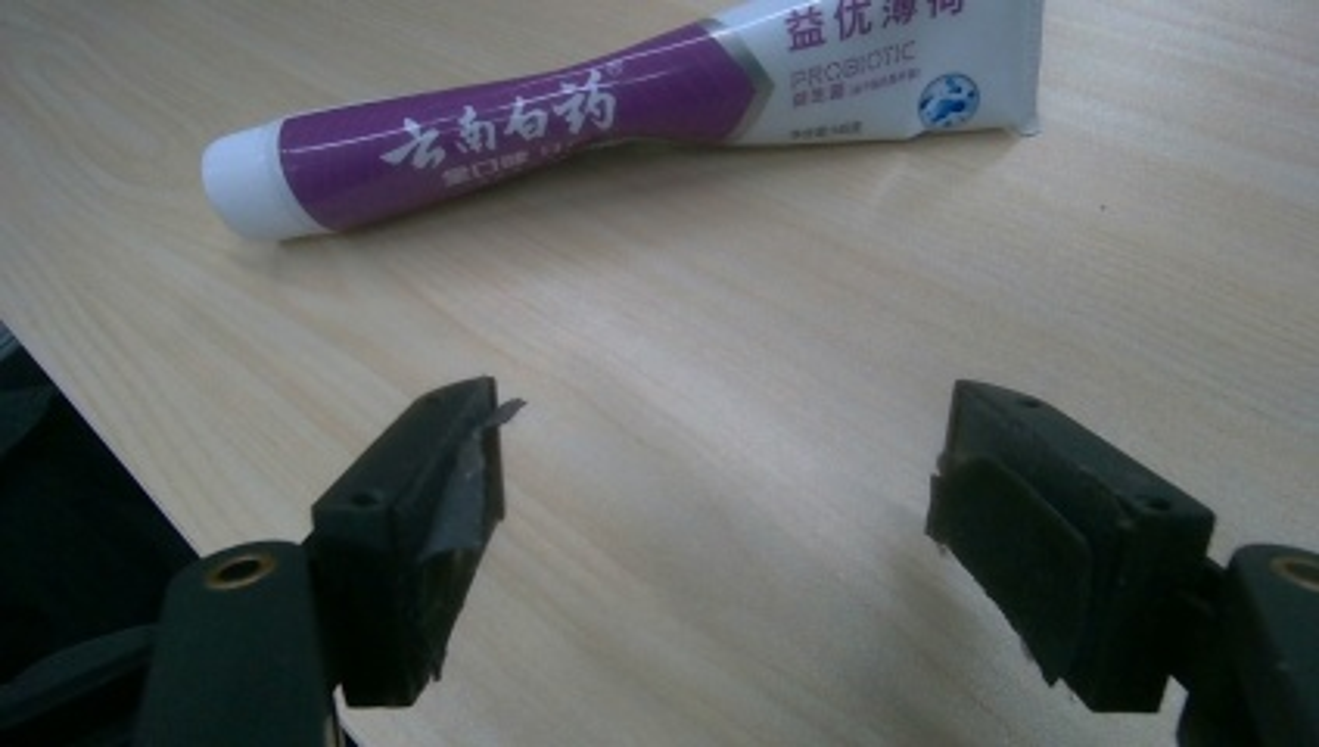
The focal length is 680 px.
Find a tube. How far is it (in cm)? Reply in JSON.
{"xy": [623, 104], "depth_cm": 14.4}
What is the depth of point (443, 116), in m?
0.148
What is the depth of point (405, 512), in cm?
6.5
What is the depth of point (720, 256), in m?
0.158
